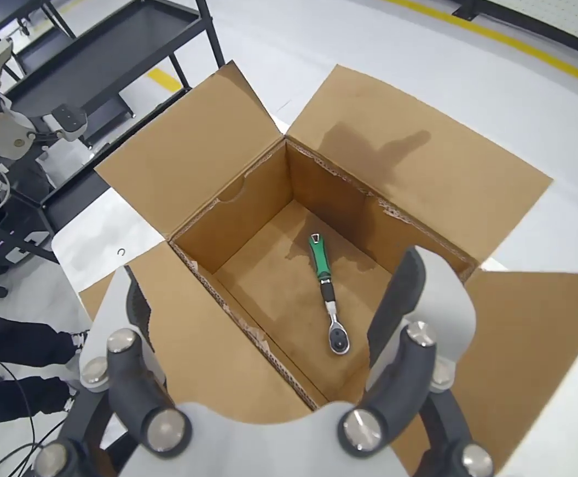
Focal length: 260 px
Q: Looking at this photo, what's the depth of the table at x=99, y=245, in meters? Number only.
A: 0.56
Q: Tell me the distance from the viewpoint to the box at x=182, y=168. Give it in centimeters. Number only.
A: 34
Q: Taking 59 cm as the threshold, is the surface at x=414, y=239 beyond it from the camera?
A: nope
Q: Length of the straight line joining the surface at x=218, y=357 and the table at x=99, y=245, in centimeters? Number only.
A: 47
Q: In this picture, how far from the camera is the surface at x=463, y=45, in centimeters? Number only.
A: 158
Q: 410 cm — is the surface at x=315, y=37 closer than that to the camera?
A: yep
